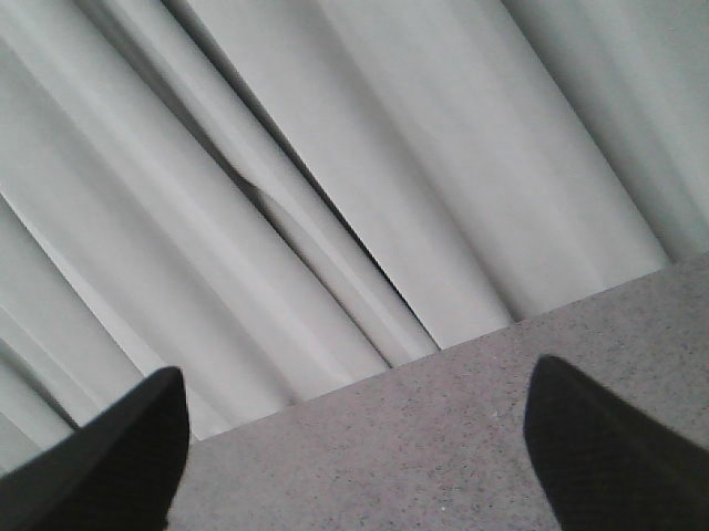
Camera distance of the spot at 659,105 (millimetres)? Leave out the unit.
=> 477
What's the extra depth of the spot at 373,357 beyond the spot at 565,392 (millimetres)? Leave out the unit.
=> 602
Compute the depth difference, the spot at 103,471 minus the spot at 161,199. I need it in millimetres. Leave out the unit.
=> -598
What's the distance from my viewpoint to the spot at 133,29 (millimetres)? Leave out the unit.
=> 583
